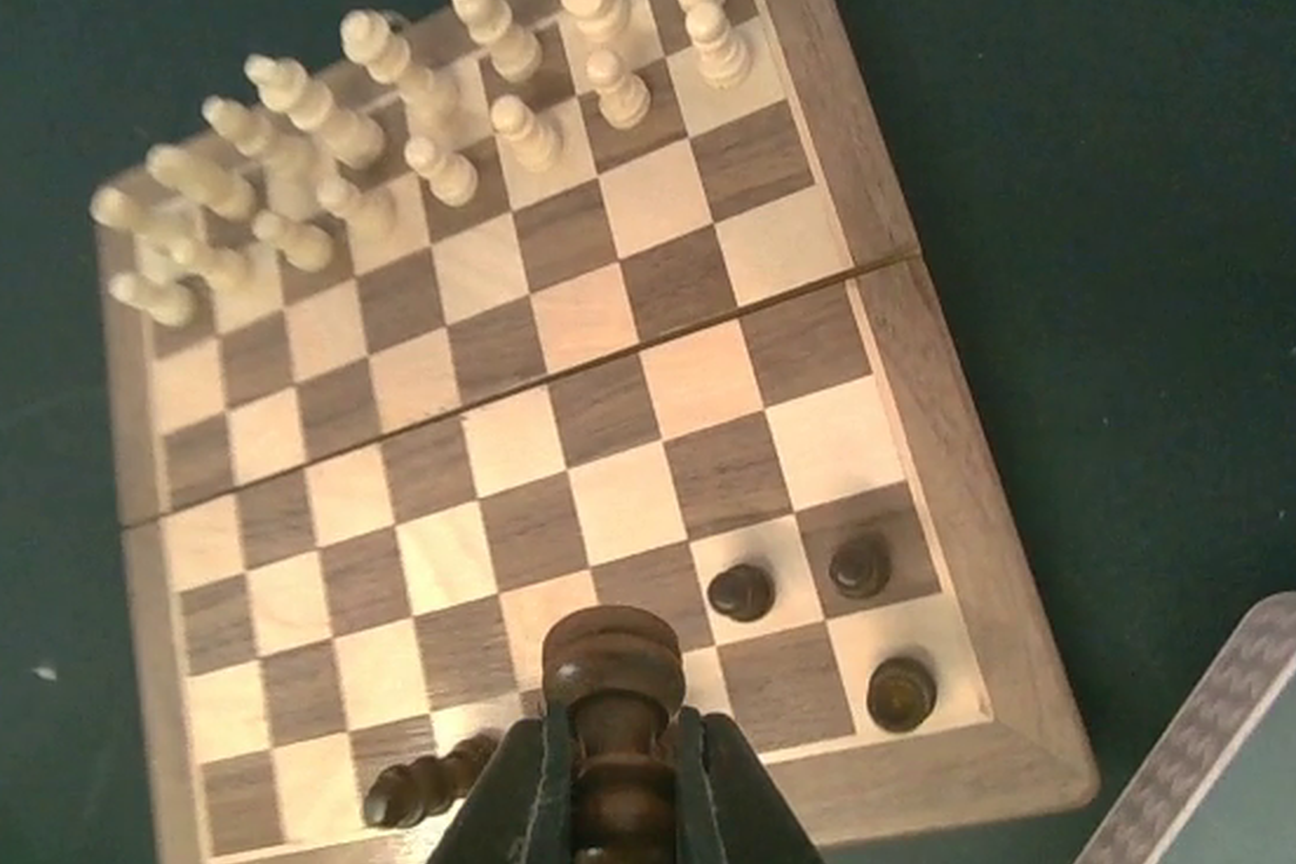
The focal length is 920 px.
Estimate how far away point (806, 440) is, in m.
0.251
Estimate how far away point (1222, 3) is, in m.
0.252
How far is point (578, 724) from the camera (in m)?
0.094
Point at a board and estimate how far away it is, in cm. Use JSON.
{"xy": [637, 372], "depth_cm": 27.2}
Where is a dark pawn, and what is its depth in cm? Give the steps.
Location: (740, 592)
Edges: (707, 592), (773, 592)
Span in the image = 773 - 707 = 66 px
Actual span: about 1.7 cm
Distance = focal length * actual span / span in the image = 920 * 1.7 / 66 = 23.7 cm
